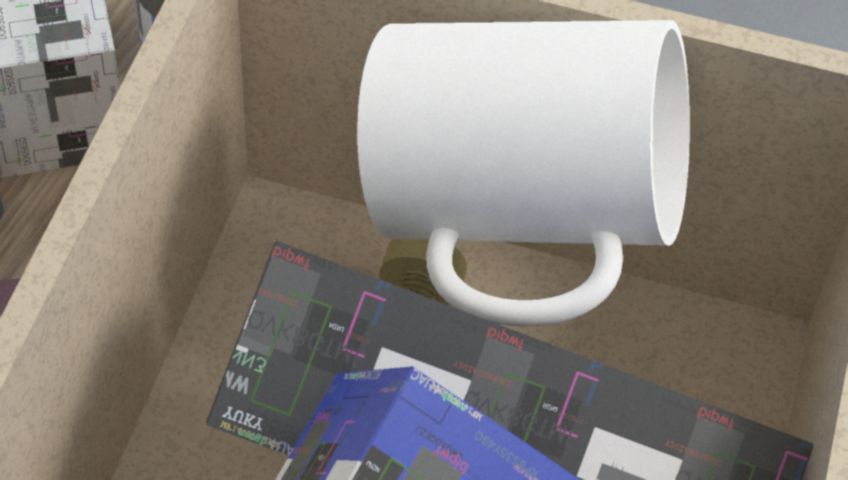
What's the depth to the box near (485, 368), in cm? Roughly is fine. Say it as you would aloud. sixty-eight centimetres
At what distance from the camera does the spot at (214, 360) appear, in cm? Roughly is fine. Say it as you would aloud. eighty-four centimetres
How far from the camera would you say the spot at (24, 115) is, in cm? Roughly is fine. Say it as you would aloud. eighty-seven centimetres
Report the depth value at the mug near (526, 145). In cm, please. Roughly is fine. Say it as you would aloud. sixty-nine centimetres
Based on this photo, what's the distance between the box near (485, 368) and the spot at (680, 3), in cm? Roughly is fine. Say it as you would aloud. sixty-four centimetres
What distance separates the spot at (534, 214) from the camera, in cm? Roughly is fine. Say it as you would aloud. seventy centimetres
